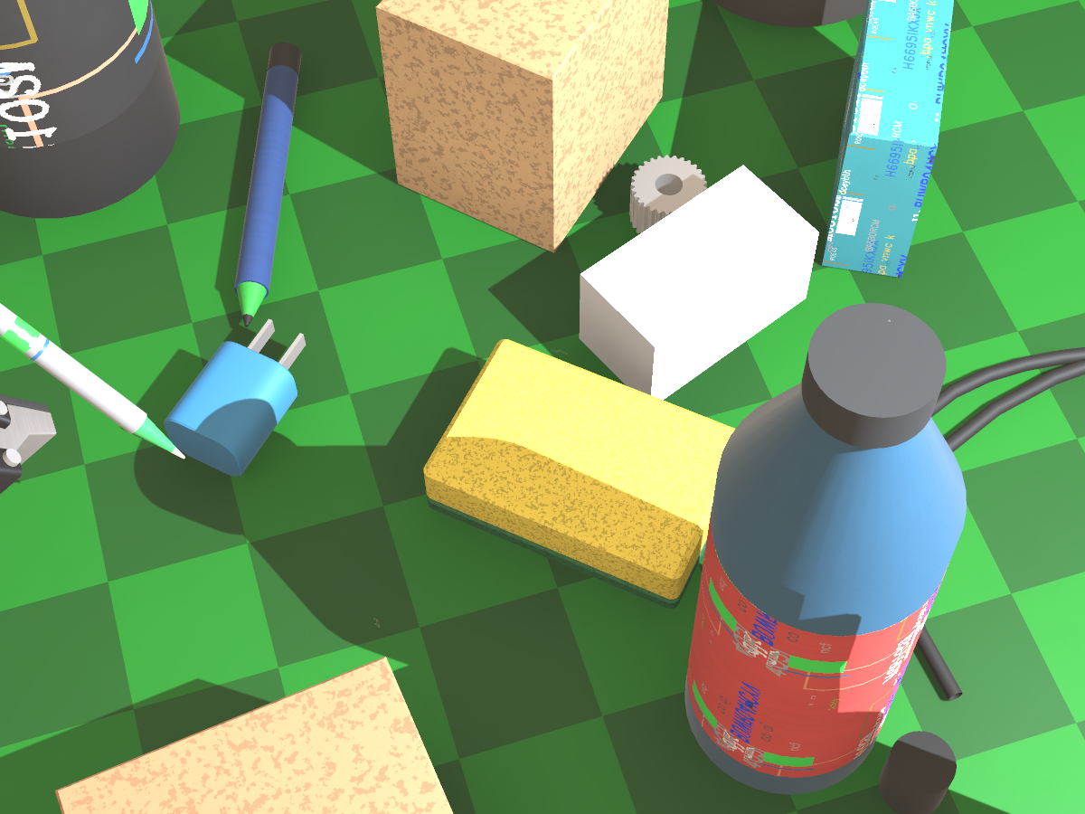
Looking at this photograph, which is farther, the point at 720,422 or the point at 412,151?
the point at 412,151

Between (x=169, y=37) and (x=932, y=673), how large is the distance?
384mm

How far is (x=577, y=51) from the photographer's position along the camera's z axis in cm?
56.9

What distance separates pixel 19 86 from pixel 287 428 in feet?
0.477

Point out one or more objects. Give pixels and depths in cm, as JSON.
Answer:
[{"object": "gear", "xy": [663, 189], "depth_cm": 64.2}, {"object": "sponge", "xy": [580, 471], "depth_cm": 56.2}]

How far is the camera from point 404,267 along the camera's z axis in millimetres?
636

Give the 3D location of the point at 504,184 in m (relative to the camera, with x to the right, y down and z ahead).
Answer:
(-0.014, -0.079, 0.620)

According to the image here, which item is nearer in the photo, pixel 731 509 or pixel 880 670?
pixel 731 509

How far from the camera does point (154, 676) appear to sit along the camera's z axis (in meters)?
0.553

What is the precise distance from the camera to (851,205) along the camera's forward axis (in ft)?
1.978

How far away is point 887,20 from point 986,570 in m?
0.189

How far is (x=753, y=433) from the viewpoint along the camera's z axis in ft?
1.391

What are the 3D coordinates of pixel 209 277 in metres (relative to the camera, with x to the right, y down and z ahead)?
(-0.120, -0.047, 0.635)

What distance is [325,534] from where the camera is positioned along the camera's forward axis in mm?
579

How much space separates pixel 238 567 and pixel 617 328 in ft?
0.484

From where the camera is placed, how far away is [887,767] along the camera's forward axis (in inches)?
20.38

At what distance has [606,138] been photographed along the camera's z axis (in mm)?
636

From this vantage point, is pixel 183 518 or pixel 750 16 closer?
pixel 183 518
